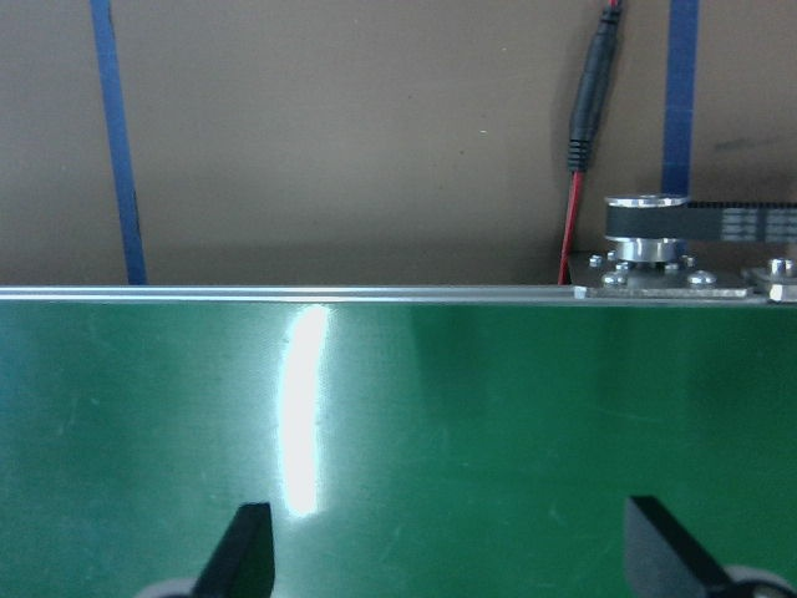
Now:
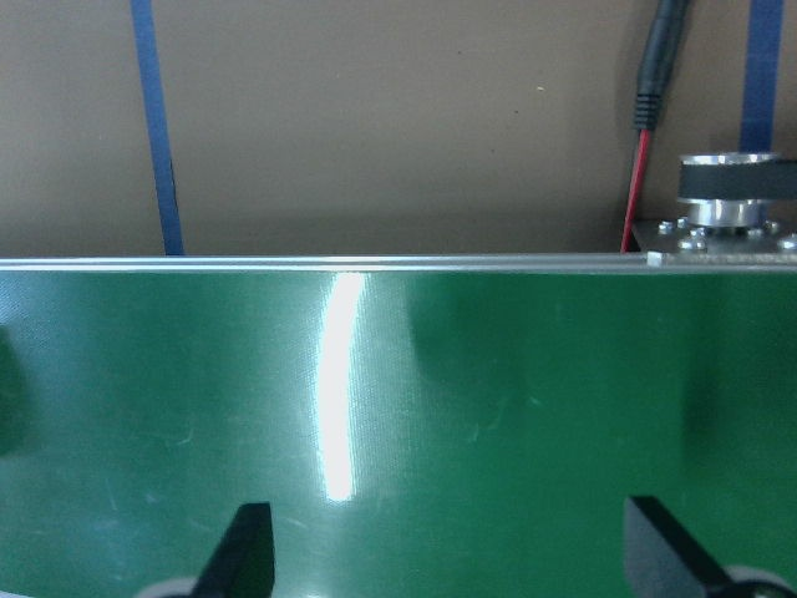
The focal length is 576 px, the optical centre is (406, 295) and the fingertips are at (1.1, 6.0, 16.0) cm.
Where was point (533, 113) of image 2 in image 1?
[477, 155]
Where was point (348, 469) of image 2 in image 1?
[318, 475]
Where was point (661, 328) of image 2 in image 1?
[590, 351]
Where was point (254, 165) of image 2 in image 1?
[216, 197]
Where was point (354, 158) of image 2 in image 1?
[313, 192]
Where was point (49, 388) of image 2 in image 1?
[17, 406]
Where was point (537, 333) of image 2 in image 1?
[484, 357]
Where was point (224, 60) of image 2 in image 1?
[186, 98]
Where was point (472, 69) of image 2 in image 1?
[421, 112]
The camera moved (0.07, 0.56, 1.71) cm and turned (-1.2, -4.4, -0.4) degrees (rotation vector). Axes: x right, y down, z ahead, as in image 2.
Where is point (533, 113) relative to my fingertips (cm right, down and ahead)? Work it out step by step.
In image 1: (477, 155)
Lens distortion: small
Without the rotation = (477, 155) rotated by (1.2, 4.4, 0.4) degrees = (524, 141)
Parallax in y = 141 - 113 = 28 px
Pixels from centre = 141 - 295 = -154 px
Depth = (focal length · move down - pixels from centre · move ahead) / parallax = (576 · 0.56 - (-154) · 1.71) / 28 = (322.56 - (-263.34)) / 28 = 585.9 / 28 = 20.9 cm
Right of the camera = (x - centre x) · depth / focal length = (533 - 406) · 20.9 / 576 = 4.6 cm
Down from the camera = (y - centre y) · depth / focal length = (113 - 295) · 20.9 / 576 = -6.6 cm
From the fingertips = (right, down, depth) - fingertips = (4.6, -6.6, 20.9) - (1.1, 6.0, 16.0) = (3.5, -12.6, 4.9) cm
Between the fingers? no
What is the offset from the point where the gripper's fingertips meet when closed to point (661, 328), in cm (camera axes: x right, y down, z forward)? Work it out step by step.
In image 1: (590, 351)
Lens distortion: small
Without the rotation = (590, 351) rotated by (1.2, 4.4, 0.4) degrees = (639, 342)
Parallax in x = 639 - 661 = -22 px
Pixels from centre = 639 - 406 = 233 px
Depth = (focal length · move right - pixels from centre · move ahead) / parallax = (576 · 0.07 - 233 · 1.71) / (-22) = (40.32 - 398.43) / (-22) = -358.11 / (-22) = 16.3 cm
Right of the camera = (x - centre x) · depth / focal length = (661 - 406) · 16.3 / 576 = 7.2 cm
Down from the camera = (y - centre y) · depth / focal length = (328 - 295) · 16.3 / 576 = 0.9 cm
From the fingertips = (right, down, depth) - fingertips = (7.2, 0.9, 16.3) - (1.1, 6.0, 16.0) = (6.1, -5.1, 0.3) cm
Between the fingers? no
